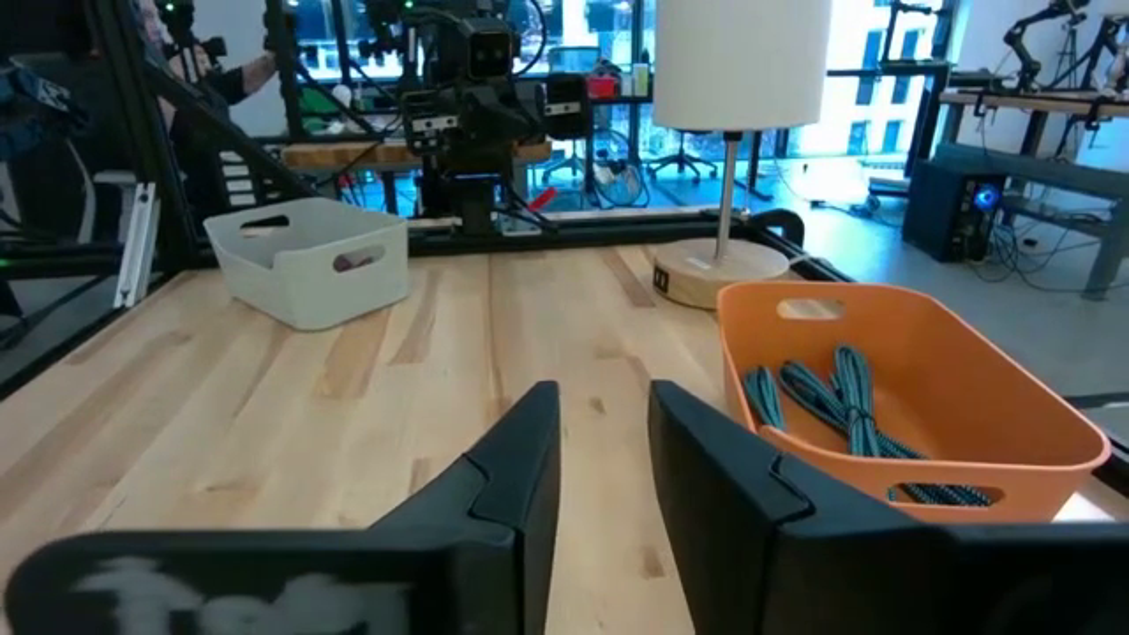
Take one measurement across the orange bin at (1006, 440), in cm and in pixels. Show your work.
Physical size ~ 21.2 cm
Opposite edges: (720, 304), (1079, 487)
Apparent size = sqrt((1079 - 720)**2 + (487 - 304)**2) = 403 px
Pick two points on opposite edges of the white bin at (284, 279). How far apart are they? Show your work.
Physical size ~ 19.1 cm
Opposite edges: (226, 281), (406, 245)
Apparent size = sqrt((406 - 226)**2 + (281 - 245)**2) = 184 px
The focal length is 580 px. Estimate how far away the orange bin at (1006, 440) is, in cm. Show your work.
Depth = focal length * physical size / apparent size = 580 * 21.2 / 403 = 30.5 cm
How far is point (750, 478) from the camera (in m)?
0.071
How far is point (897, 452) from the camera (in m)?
0.329
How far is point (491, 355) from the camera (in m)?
0.488
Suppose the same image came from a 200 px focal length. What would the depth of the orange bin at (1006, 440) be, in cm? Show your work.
Depth = focal length * physical size / apparent size = 200 * 21.2 / 403 = 10.5 cm
